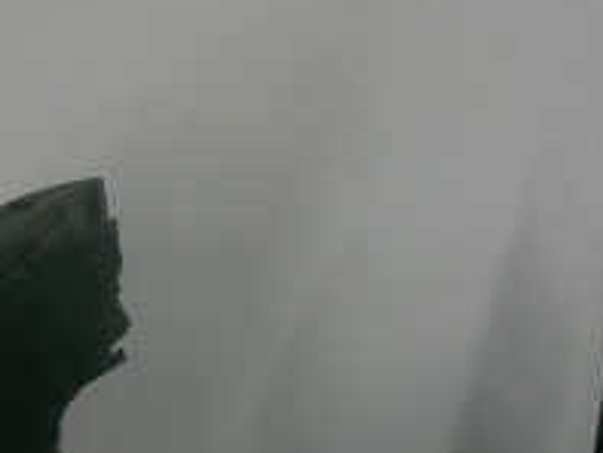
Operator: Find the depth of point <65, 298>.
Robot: Maybe 80 millimetres.
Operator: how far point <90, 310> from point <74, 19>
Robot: 127 millimetres
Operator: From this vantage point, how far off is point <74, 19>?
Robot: I'd estimate 186 millimetres.
